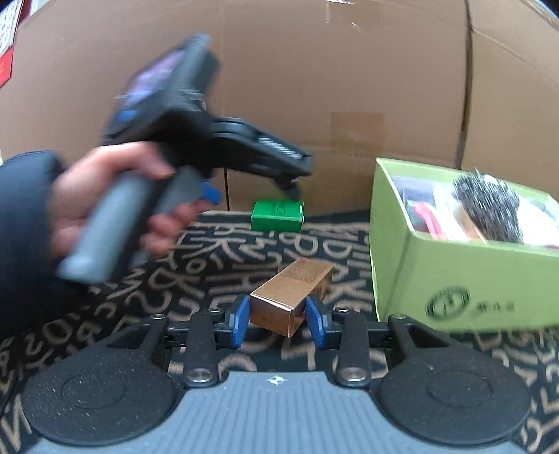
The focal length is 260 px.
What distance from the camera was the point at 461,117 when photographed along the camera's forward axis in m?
0.23

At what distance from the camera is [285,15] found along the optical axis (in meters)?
0.18

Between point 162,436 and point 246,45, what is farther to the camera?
point 246,45

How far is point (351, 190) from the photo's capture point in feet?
0.93

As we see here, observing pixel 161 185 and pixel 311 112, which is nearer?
pixel 161 185

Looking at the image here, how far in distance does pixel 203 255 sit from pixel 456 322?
0.25 m

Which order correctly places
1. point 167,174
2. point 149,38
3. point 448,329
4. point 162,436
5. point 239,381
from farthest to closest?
point 149,38 → point 448,329 → point 167,174 → point 239,381 → point 162,436

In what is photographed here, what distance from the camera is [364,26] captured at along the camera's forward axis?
0.611ft

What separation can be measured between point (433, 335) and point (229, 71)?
0.873 ft

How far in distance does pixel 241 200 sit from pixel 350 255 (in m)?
0.16

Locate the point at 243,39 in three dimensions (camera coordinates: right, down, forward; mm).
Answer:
(-35, -193, 200)

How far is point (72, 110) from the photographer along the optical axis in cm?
23.3

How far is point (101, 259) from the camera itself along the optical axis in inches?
4.19

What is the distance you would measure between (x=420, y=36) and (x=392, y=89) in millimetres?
77

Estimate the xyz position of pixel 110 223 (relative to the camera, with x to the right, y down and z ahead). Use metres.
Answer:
(-0.085, -0.007, 0.112)

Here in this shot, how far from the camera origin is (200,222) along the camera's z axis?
326 millimetres

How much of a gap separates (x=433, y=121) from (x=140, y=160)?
28.7cm

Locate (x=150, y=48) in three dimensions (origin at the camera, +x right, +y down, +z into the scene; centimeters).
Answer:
(-14.4, -21.0, 20.6)

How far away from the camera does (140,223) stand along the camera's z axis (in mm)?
125

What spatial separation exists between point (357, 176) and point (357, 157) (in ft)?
0.07

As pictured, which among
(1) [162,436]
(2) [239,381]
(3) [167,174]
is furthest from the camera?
(3) [167,174]

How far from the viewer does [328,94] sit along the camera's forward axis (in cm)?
23.0

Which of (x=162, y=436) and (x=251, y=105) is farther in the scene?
(x=251, y=105)
